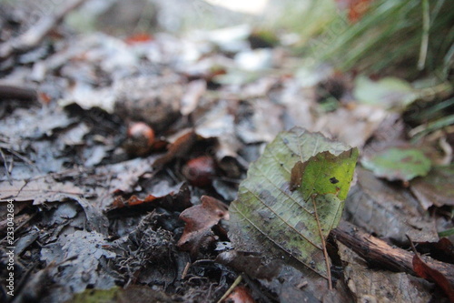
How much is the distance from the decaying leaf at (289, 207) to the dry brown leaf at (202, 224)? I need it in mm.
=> About 43 mm.
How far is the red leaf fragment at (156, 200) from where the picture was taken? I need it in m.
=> About 0.164 m.
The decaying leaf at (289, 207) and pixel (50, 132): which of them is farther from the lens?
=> Pixel (50, 132).
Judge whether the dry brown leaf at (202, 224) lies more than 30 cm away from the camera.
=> No.
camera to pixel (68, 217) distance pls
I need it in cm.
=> About 15.3 cm.
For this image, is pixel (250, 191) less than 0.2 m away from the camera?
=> Yes.
